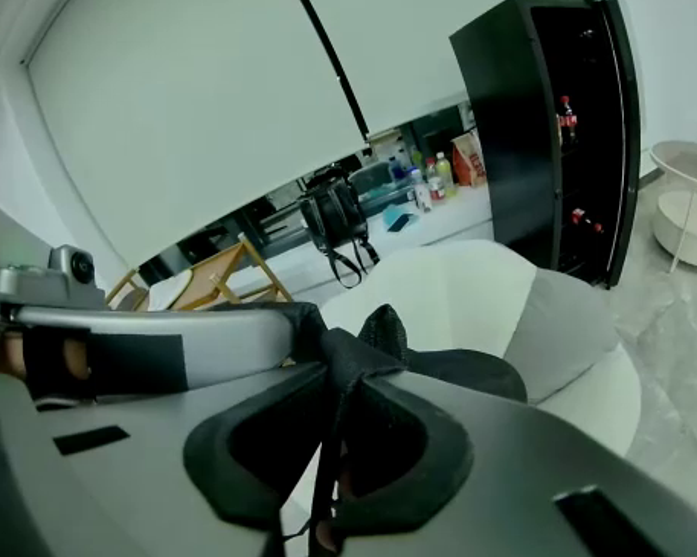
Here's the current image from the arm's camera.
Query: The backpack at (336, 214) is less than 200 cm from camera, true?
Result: Yep
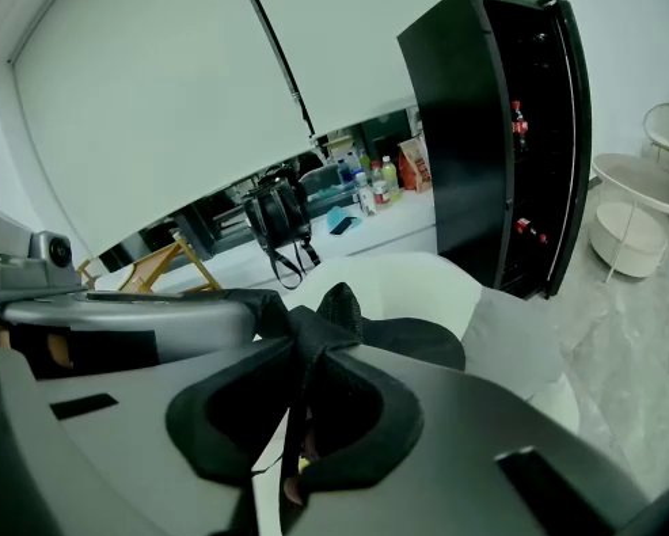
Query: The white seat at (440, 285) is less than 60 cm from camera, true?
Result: Yep
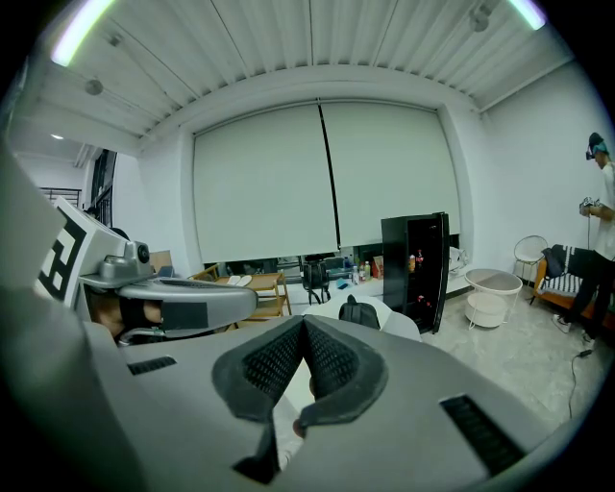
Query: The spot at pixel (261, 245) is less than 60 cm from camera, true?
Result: Nope
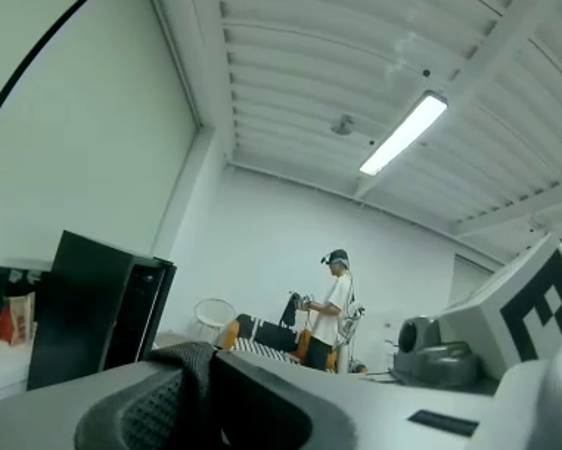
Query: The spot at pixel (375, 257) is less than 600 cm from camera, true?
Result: Yep
